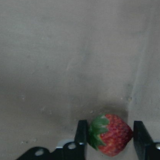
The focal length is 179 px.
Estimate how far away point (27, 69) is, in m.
0.140
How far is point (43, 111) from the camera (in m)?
0.148
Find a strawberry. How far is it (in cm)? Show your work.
Position in the image: (110, 134)
Endpoints: (91, 121), (124, 146)
Size in the image = sqrt((124 - 91)^2 + (146 - 121)^2) = 41 px
Actual size: about 3.2 cm
Depth = focal length * actual size / size in the image = 179 * 3.2 / 41 = 14.0 cm
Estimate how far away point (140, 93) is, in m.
0.152
